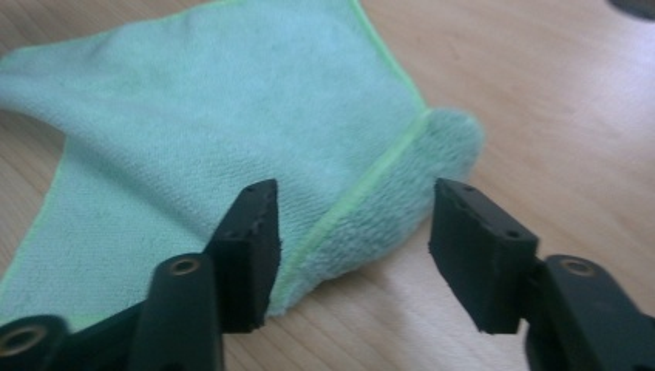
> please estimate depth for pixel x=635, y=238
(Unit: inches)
6.2 inches or so.
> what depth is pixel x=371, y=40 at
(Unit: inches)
Maybe 9.0 inches.
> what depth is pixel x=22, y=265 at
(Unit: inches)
Roughly 6.4 inches from the viewpoint.
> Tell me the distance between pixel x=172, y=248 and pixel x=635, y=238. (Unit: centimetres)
Looks like 22.1 centimetres.
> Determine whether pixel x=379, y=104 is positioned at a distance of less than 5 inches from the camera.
no
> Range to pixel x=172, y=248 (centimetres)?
It's about 16.3 centimetres away.
